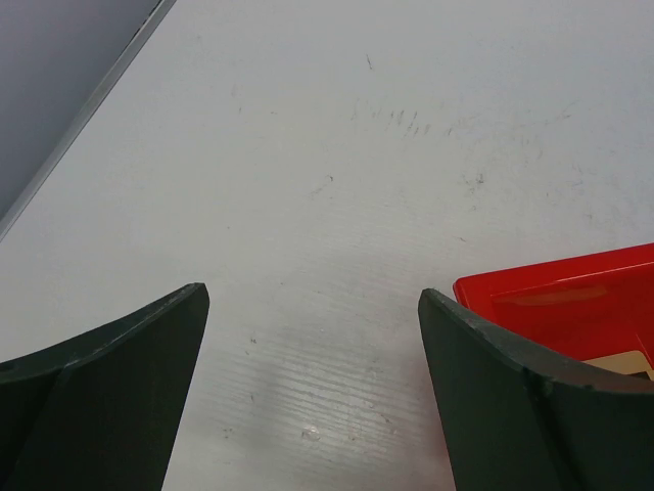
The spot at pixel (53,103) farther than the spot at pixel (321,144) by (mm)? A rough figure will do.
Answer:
56 millimetres.
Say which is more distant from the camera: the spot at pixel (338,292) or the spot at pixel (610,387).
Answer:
The spot at pixel (338,292).
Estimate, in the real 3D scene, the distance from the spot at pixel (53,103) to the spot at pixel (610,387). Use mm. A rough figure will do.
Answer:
413 millimetres.
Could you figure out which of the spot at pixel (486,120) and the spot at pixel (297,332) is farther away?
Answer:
The spot at pixel (486,120).
